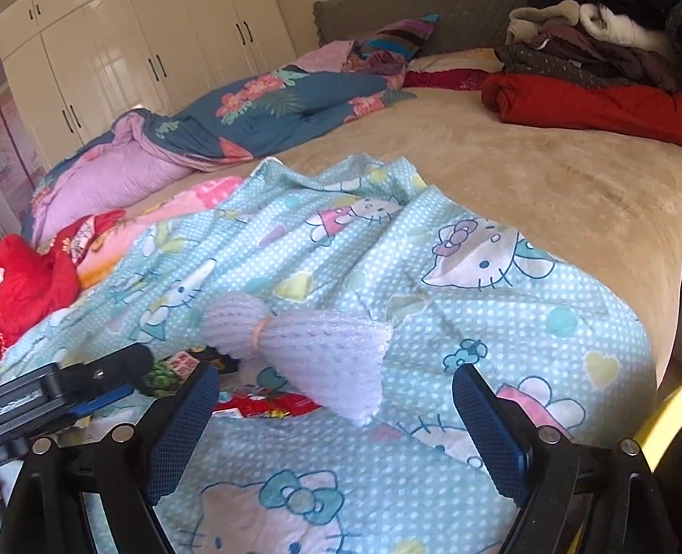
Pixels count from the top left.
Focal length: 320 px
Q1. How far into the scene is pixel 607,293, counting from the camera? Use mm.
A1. 171

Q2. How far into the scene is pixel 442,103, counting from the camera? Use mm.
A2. 755

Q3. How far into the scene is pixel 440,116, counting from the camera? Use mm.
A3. 651

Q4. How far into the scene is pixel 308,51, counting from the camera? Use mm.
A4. 2323

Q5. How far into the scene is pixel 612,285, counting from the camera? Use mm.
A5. 189

